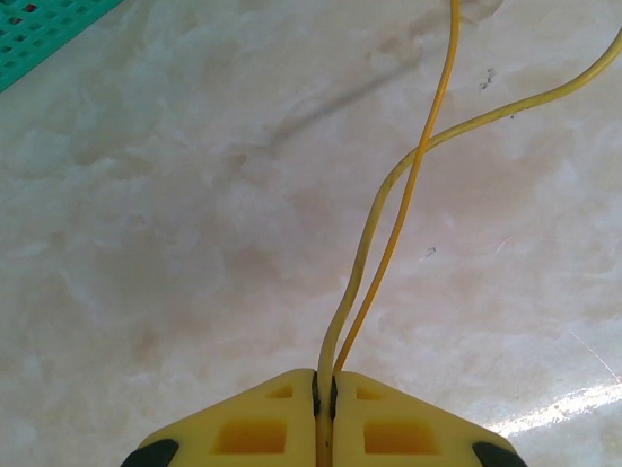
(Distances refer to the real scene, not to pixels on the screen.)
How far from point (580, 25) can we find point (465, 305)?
0.136 metres

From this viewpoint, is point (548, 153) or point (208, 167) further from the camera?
point (208, 167)

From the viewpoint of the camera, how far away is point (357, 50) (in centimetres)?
21.9

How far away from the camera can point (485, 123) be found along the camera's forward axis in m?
0.204

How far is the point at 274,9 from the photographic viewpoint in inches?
9.02

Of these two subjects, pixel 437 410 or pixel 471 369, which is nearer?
pixel 437 410

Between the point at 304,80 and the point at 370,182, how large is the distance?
0.063 m

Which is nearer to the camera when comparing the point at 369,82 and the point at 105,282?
the point at 369,82

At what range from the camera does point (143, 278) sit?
0.821 feet

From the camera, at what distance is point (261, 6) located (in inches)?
9.09

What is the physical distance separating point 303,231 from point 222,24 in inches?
4.69

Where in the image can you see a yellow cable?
[397,169]

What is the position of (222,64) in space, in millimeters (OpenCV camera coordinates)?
(-47, -90, 237)

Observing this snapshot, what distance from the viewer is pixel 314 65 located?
22.4 centimetres

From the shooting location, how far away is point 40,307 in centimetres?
26.9

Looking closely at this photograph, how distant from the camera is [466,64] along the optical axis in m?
0.206

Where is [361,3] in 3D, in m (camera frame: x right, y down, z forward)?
(0.025, -0.114, 0.218)
